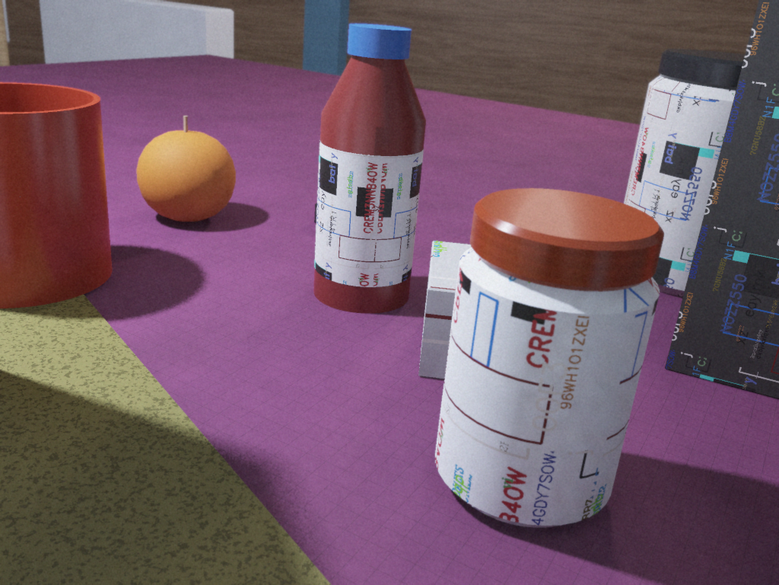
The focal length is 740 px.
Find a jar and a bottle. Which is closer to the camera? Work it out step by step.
Jar: pixel (545, 353), depth ~ 21.3 cm
Bottle: pixel (369, 176), depth ~ 35.8 cm
Compare the depths: 21.3 < 35.8
Answer: jar
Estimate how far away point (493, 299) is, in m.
0.217
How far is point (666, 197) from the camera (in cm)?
42.9
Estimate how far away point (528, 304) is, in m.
0.210
